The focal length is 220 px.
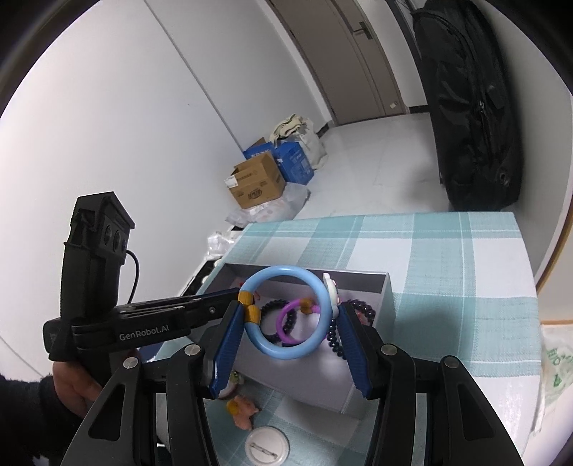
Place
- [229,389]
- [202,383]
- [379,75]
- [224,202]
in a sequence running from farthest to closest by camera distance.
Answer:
[379,75], [224,202], [229,389], [202,383]

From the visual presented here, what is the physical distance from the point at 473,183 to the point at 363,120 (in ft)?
7.32

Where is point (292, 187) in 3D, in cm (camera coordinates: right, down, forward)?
(0.3, -35.5, 124.4)

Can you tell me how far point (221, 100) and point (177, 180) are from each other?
63.9cm

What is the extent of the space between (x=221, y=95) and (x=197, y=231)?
0.91m

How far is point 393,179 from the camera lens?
105.5 cm

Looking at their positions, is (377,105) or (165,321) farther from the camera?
(377,105)

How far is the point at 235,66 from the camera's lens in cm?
117.3

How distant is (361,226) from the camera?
28.5cm

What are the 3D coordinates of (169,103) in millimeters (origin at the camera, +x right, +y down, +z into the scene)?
(-660, -787, 869)

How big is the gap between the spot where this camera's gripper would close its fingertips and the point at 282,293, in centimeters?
11.0

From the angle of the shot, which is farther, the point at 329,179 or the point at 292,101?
the point at 292,101

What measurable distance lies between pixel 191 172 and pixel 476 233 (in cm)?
121.0

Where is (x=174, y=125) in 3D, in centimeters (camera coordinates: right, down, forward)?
(-62.3, -65.5, 92.5)

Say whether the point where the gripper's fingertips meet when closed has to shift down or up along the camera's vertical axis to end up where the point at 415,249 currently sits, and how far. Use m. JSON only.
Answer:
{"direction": "up", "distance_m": 0.036}

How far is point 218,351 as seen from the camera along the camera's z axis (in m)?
0.08

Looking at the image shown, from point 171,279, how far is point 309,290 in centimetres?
101.6

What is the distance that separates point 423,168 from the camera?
100.6 cm

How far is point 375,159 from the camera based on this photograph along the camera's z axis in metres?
1.29

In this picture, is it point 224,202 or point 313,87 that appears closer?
point 224,202

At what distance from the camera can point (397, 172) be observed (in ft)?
3.55

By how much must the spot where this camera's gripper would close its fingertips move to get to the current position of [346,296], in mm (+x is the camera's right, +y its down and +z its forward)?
(45, 4, 50)

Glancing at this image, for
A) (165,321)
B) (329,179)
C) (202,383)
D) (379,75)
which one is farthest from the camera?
(379,75)

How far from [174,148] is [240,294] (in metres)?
1.15

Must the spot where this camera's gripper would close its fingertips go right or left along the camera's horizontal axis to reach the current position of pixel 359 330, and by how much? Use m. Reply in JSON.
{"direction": "right", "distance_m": 0.029}

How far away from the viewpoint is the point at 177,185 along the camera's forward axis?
99.9 centimetres

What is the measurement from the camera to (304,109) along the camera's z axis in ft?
6.18
